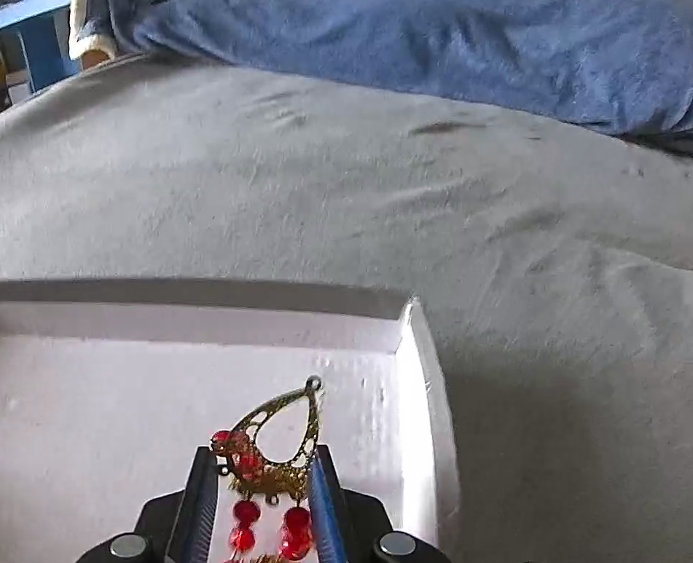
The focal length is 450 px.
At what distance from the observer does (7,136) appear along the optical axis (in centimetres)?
45.5

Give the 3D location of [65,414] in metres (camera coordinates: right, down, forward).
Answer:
(-0.121, 0.056, 0.162)

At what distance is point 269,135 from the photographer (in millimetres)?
445

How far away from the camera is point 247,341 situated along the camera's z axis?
197 mm

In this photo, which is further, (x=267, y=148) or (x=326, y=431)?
(x=267, y=148)

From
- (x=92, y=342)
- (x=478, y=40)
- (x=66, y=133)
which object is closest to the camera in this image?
(x=92, y=342)

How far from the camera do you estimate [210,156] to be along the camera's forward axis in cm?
39.8

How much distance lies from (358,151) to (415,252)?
16.8 cm

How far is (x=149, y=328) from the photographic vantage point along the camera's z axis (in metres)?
0.193

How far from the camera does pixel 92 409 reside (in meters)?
0.165

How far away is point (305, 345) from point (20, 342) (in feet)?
0.508

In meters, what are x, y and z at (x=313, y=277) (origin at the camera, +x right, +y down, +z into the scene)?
(-0.019, -0.003, 0.257)

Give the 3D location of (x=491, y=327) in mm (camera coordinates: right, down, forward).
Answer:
(78, 22, 232)

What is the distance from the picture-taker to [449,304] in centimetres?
24.5

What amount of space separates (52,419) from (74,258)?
0.468 feet

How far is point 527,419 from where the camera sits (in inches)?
7.25

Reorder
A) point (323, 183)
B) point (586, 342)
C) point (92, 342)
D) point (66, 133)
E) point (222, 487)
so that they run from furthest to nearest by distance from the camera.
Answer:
point (66, 133), point (323, 183), point (586, 342), point (92, 342), point (222, 487)

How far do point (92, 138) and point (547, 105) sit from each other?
2.306 feet

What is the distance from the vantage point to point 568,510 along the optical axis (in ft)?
0.484

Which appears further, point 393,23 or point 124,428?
point 393,23

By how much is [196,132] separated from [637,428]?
0.475m

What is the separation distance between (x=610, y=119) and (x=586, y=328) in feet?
1.988

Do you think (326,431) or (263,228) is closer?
(326,431)
